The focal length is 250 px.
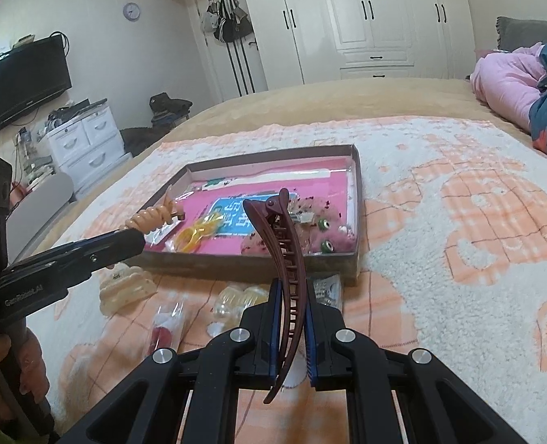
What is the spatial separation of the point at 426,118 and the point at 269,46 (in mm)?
2323

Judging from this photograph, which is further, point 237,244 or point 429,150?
point 429,150

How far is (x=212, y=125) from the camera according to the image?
34.74 inches

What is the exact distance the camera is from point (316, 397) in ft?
0.414

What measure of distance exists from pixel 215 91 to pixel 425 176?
3492 millimetres

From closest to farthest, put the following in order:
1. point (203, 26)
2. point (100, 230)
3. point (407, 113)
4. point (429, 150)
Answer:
1. point (429, 150)
2. point (100, 230)
3. point (407, 113)
4. point (203, 26)

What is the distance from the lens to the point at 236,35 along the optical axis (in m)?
2.481

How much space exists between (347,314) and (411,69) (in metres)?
2.714

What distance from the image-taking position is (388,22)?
1661 millimetres

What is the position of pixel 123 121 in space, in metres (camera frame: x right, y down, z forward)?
(-1.358, -0.900, 1.809)

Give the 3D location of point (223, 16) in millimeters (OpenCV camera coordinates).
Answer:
(-690, -2610, 2322)

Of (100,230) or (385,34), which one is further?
(385,34)

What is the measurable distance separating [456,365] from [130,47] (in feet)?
9.334

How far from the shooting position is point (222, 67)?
2871mm

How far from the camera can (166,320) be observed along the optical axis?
0.194 metres

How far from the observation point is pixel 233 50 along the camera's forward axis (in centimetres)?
267.6

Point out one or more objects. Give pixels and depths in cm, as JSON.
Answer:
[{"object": "orange-and-white fleece blanket", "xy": [477, 243], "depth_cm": 18.2}]

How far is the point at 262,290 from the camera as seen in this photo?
184mm
